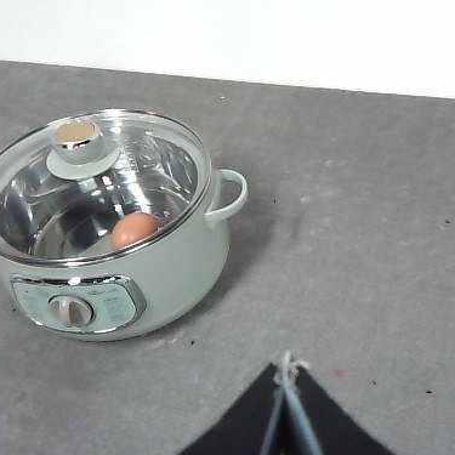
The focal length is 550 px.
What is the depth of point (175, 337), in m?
0.58
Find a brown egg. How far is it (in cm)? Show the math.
Pixel: (136, 226)
Edges: (110, 239), (153, 217)
Size in the image = sqrt((153 - 110)^2 + (239 - 217)^2) = 48 px
Physical size ≈ 5.2 cm
Distance = focal length * physical size / size in the image = 550 * 5.2 / 48 = 59.6 cm
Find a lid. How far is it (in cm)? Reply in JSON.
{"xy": [50, 199], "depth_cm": 59.5}
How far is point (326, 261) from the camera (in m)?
0.64
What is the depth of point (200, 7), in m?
0.84
